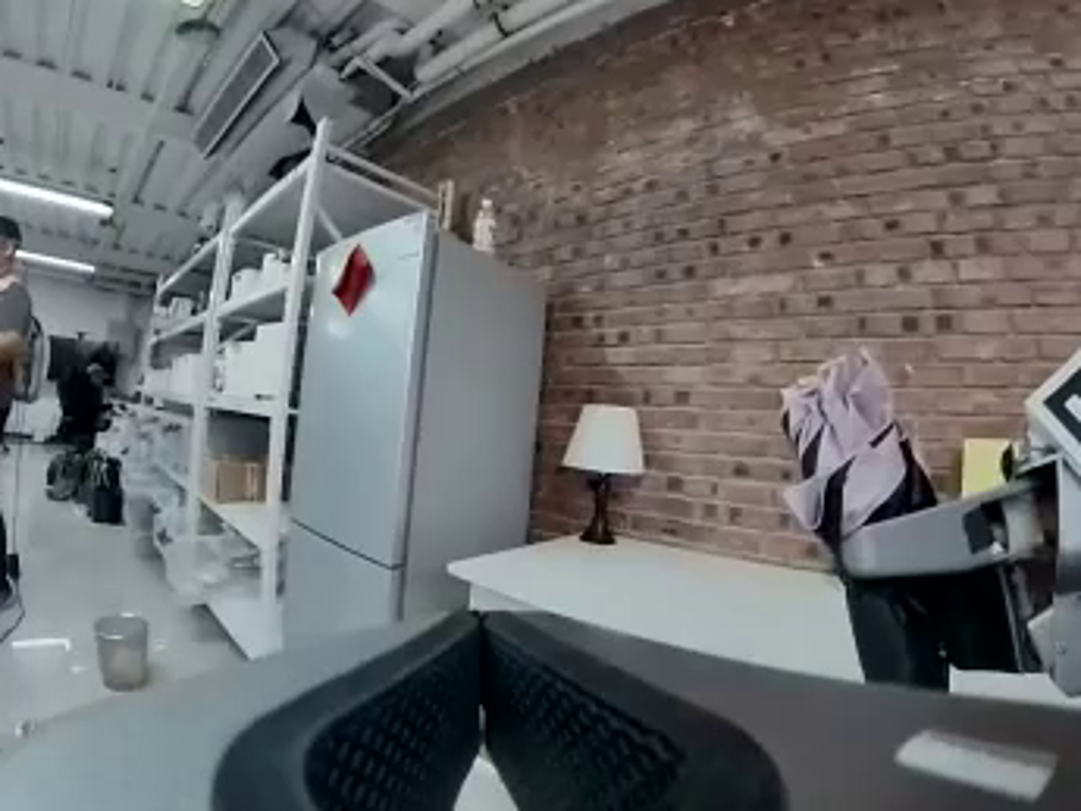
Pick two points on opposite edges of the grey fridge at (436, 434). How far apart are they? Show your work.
Actual size ≈ 69.9 cm
Endpoints: (295, 423), (532, 443)
Size in the image = sqrt((532 - 295)^2 + (443 - 423)^2) = 238 px
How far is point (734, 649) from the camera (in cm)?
58.8
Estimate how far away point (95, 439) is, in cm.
394.3
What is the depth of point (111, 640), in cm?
121.0
